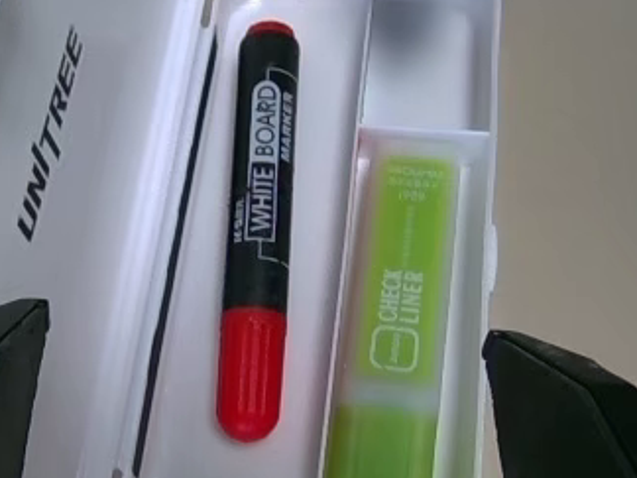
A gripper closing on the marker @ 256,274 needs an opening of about 0.6 inches.
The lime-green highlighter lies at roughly 7.6 inches from the camera.
